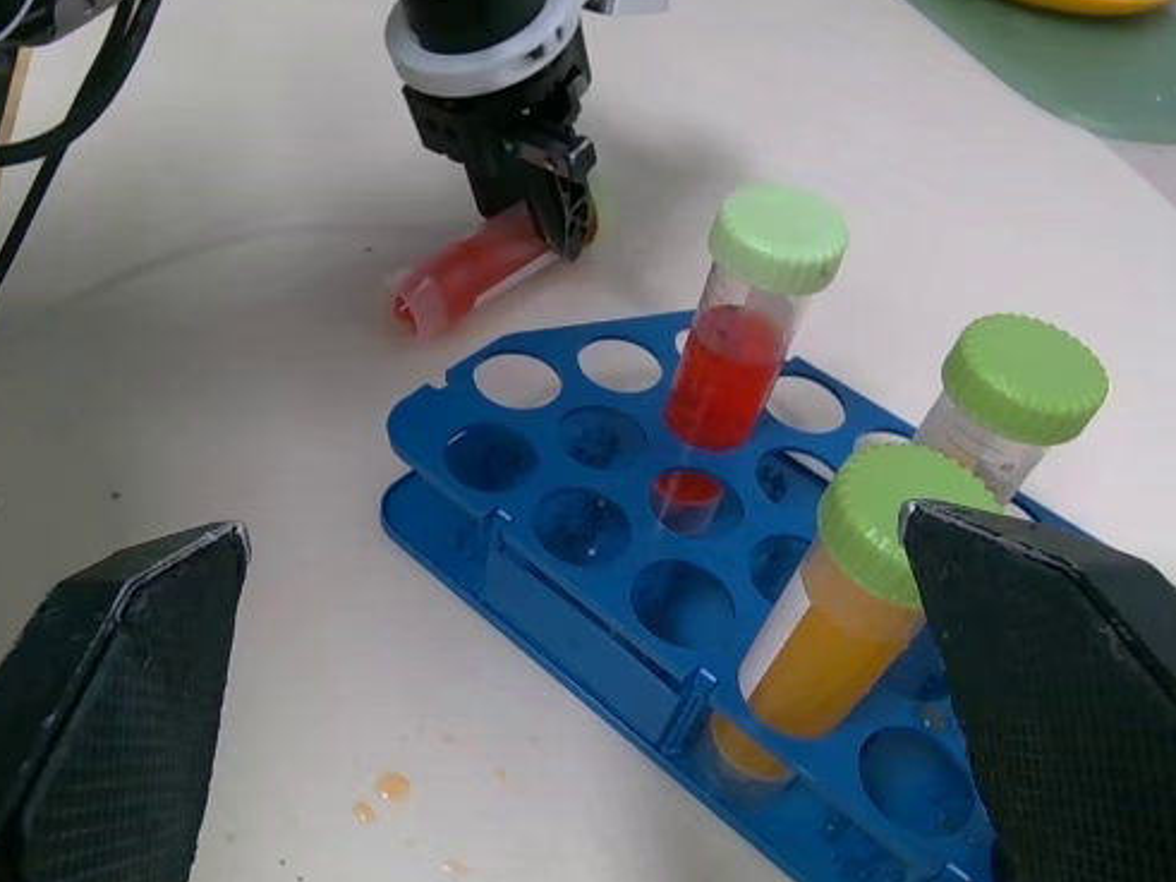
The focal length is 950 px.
Input: Is the green cap at column 1019, row 375 less or more of a hazard to an arm working on the right side of the view than to one on the left?
A. less
B. more
Output: B
Input: Which side of the frame should the arm head for if it wants to avoid the green cap at column 1019, row 375: right or left?
A. right
B. left
Output: B
